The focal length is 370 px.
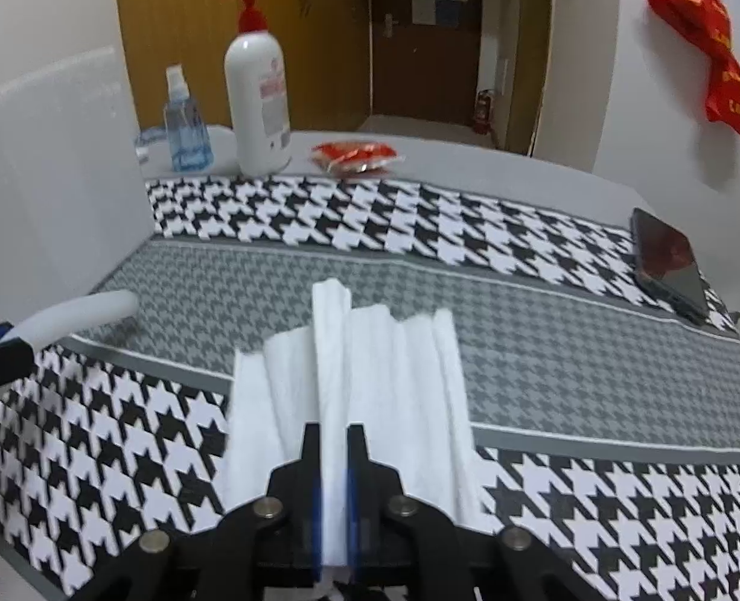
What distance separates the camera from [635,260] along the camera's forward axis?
259 mm

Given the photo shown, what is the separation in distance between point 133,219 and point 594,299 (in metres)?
0.335

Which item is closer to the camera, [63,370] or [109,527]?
[109,527]

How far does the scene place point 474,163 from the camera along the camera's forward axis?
0.386 m

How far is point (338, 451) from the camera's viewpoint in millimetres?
109

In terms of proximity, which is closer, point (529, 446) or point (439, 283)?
point (529, 446)

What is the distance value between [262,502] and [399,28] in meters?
3.912

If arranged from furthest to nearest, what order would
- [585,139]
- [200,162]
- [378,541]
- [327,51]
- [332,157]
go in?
[327,51]
[585,139]
[200,162]
[332,157]
[378,541]

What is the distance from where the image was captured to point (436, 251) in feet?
0.810

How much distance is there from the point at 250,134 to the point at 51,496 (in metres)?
0.322

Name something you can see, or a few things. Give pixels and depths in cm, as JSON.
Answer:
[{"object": "pleated white foam sheet", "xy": [369, 363], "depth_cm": 15.6}]

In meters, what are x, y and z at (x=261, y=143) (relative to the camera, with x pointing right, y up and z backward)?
(-0.099, 0.152, -0.319)

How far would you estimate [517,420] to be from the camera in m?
0.150

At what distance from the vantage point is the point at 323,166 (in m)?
0.357

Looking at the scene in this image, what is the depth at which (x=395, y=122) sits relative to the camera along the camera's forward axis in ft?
10.947

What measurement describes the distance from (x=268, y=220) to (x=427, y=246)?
0.400 ft

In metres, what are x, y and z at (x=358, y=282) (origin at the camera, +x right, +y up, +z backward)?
(-0.006, 0.010, -0.217)

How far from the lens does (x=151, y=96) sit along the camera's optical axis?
49.00 inches
